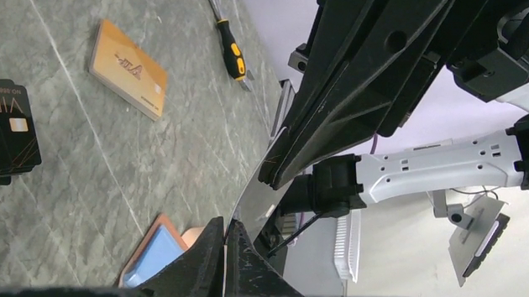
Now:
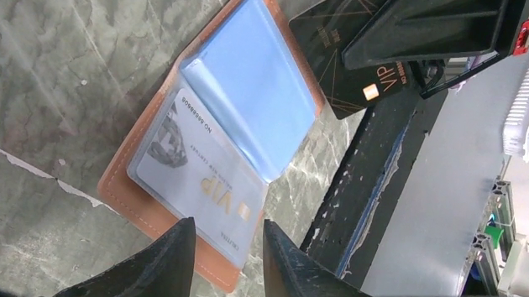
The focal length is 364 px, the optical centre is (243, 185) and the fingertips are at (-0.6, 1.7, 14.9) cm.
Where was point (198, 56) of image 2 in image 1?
[135, 272]
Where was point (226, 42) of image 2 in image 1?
[150, 260]
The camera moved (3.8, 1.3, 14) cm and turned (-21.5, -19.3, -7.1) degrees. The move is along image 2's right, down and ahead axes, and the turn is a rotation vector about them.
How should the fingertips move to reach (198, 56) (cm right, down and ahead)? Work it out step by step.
Same point in image 1: (135, 272)
Lens distortion: small
With the camera's turn undone = (135, 272) rotated by (21.5, 19.3, 7.1) degrees = (261, 126)
Parallax in y = 126 - 56 = 70 px
Pixels from centre = 126 - 185 = -59 px
Depth = (focal length · move down - pixels from centre · move ahead) / parallax = (364 · 1.3 - (-59) · 14) / 70 = (473.2 - (-826)) / 70 = 1299.2 / 70 = 18.6 cm
Right of the camera = (x - centre x) · depth / focal length = (198 - 243) · 18.6 / 364 = -2.3 cm
Down from the camera = (y - centre y) · depth / focal length = (56 - 185) · 18.6 / 364 = -6.6 cm
From the fingertips = (right, down, depth) - fingertips = (-2.3, -6.6, 18.6) - (-0.6, 1.7, 14.9) = (-1.7, -8.3, 3.7) cm
Is that point where the fingertips would close? no
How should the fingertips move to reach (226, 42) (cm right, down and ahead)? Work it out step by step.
Same point in image 1: (150, 260)
Lens distortion: small
With the camera's turn undone = (150, 260) rotated by (21.5, 19.3, 7.1) degrees = (276, 116)
Parallax in y = 116 - 42 = 74 px
Pixels from centre = 116 - 185 = -69 px
Depth = (focal length · move down - pixels from centre · move ahead) / parallax = (364 · 1.3 - (-69) · 14) / 74 = (473.2 - (-966)) / 74 = 1439.2 / 74 = 19.4 cm
Right of the camera = (x - centre x) · depth / focal length = (226 - 243) · 19.4 / 364 = -0.9 cm
Down from the camera = (y - centre y) · depth / focal length = (42 - 185) · 19.4 / 364 = -7.6 cm
From the fingertips = (right, down, depth) - fingertips = (-0.9, -7.6, 19.4) - (-0.6, 1.7, 14.9) = (-0.3, -9.3, 4.5) cm
Is that point where the fingertips would close? no
